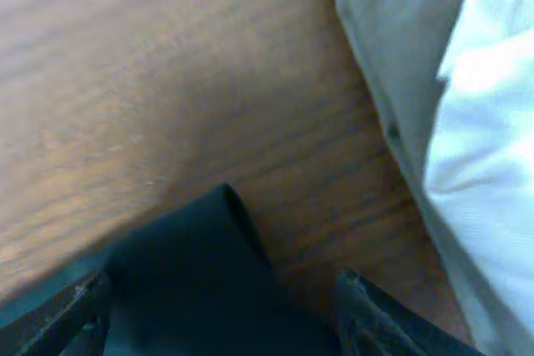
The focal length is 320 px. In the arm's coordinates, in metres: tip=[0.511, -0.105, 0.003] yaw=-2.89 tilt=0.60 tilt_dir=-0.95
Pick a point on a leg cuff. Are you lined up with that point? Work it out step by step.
Leg cuff: pixel (195, 258)
Where the gripper would land if it went straight down: (228, 286)
Gap right in the picture ≈ -0.011 m
Gap up in the picture ≈ 0.009 m
Picture right, in the arm's axes = (cos(yaw), sin(yaw)) = (cos(-2.89), sin(-2.89)) = (-0.969, -0.249)
Picture up, in the arm's axes = (-sin(yaw), cos(yaw)) = (0.249, -0.969)
Move = gap right × picture right + gap up × picture up = -0.011 × (-0.969, -0.249) + 0.009 × (0.249, -0.969) = (0.013, -0.006) m
New position = tip + move = (0.511, -0.105) + (0.013, -0.006) = (0.524, -0.111) m
Distance to move = √(0.013² + (-0.006)²) = 0.014 m
Lined up (within 0.02 m)? 0.014 < 0.02, so yes
